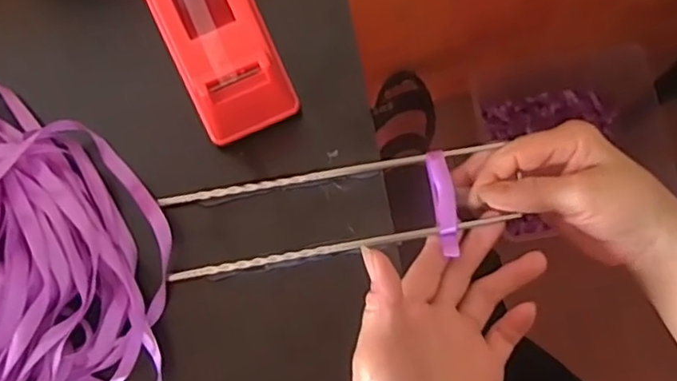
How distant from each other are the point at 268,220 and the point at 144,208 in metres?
0.078

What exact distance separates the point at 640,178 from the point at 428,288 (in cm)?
14.3

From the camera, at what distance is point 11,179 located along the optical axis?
15.07 inches

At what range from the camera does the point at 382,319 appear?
0.314 metres

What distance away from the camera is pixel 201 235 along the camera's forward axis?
0.398m

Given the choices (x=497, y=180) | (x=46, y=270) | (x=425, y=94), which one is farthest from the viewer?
(x=425, y=94)

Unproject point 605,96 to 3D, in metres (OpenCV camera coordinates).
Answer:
(0.493, -0.172, 1.160)

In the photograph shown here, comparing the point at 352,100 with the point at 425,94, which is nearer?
the point at 352,100

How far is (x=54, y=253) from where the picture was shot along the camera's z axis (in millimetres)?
362

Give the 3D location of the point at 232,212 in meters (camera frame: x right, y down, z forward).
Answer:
(-0.067, 0.015, 0.396)

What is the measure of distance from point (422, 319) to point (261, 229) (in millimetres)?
114

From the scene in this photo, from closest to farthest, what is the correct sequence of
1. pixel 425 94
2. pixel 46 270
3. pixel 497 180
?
pixel 46 270
pixel 497 180
pixel 425 94

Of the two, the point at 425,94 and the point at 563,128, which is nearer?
the point at 563,128

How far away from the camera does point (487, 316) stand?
14.63 inches

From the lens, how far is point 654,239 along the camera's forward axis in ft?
1.200

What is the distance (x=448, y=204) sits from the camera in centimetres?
39.0

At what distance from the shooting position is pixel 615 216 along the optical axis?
0.366 m

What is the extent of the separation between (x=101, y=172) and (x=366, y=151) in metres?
0.173

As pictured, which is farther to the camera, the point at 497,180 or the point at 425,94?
the point at 425,94

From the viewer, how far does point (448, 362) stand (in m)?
0.348

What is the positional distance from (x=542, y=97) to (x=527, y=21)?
203 millimetres

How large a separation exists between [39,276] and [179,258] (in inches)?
3.26

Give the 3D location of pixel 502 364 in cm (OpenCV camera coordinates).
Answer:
(9.7, 10.3, 35.7)
